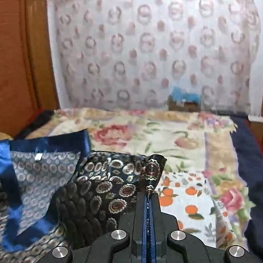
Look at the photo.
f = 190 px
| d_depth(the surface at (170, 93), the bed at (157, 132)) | 0.85 m |
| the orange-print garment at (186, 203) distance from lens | 0.29 m |
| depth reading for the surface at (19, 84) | 1.17 m |
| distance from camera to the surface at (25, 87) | 1.23 m |
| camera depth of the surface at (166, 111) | 1.39 m |
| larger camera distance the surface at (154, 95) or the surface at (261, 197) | the surface at (154, 95) |
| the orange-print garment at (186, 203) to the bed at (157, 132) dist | 0.86 m |
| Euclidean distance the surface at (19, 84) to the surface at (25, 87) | 0.06 m |
